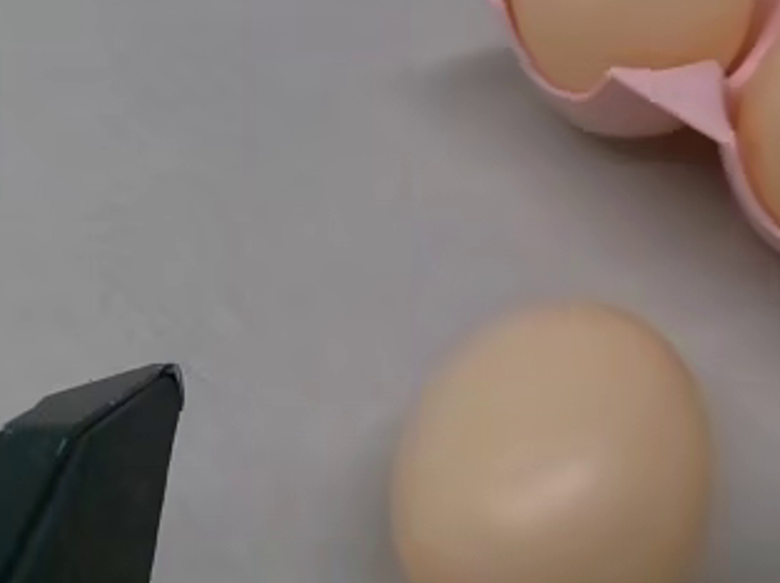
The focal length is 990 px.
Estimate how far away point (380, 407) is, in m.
0.142
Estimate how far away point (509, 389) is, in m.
0.109
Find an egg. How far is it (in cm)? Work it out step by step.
Location: (551, 464)
Edge pixels: (392, 493), (708, 493)
Size in pixels = 708 - 392 = 316 px
Real size: about 3.5 cm
Distance from the camera = focal length * real size / size in pixels = 990 * 3.5 / 316 = 11.0 cm
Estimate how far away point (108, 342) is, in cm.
14.8
